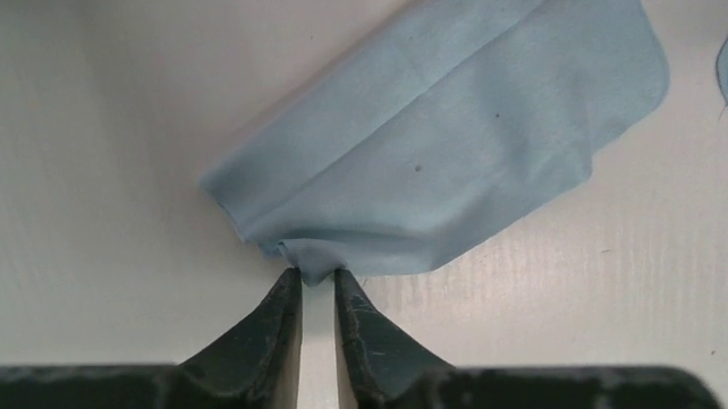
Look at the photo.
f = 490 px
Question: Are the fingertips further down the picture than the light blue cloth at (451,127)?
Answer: Yep.

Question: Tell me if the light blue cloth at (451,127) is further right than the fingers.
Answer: Yep.

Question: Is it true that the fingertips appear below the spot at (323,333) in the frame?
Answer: Nope.

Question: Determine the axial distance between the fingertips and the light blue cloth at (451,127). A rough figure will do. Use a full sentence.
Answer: In the gripper's forward direction, the gap from the tips to the light blue cloth at (451,127) measures 3 centimeters.

